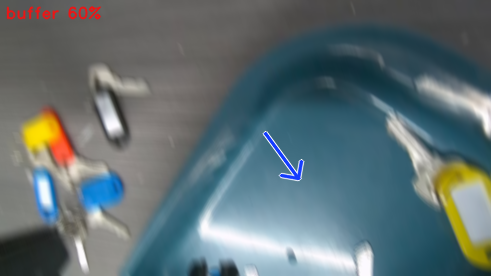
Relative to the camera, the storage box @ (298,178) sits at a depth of 6.3 in.
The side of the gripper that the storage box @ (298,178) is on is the right.
